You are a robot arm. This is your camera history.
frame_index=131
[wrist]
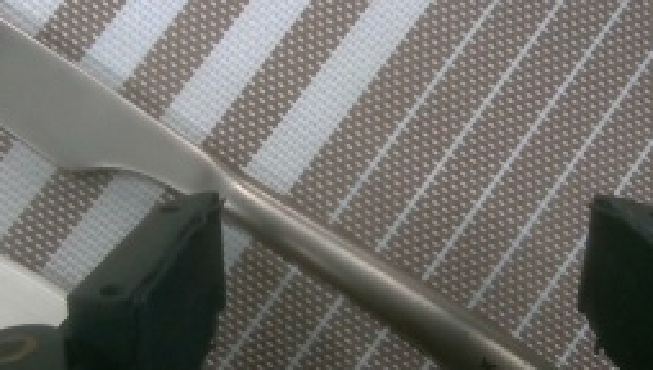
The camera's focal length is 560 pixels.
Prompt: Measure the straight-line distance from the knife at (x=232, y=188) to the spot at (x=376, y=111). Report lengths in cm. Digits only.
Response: 3.9

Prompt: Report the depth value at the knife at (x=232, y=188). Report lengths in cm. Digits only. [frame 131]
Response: 12.9

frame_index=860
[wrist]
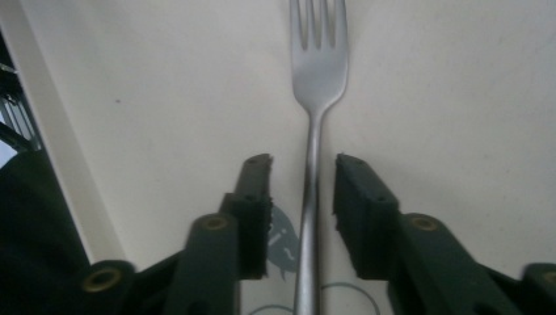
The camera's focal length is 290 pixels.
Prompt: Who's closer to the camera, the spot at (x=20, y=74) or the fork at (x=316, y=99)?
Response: fork at (x=316, y=99)

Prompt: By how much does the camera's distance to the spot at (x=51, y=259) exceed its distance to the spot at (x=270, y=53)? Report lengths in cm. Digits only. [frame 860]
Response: 5.3

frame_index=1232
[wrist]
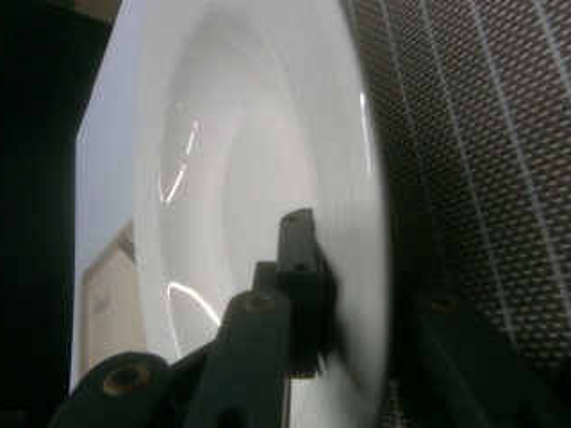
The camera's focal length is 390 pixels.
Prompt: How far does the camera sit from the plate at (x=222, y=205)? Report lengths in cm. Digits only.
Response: 19.9

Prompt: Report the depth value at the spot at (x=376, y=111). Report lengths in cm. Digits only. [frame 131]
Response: 13.4

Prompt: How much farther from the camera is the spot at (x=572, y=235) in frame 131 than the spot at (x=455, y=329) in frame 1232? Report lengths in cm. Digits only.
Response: 7.2

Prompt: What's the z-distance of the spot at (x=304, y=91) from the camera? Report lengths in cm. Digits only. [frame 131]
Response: 13.4

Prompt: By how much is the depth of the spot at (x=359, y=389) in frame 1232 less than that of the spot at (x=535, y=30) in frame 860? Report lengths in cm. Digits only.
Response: 2.9

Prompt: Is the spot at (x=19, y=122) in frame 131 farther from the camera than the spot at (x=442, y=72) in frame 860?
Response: yes

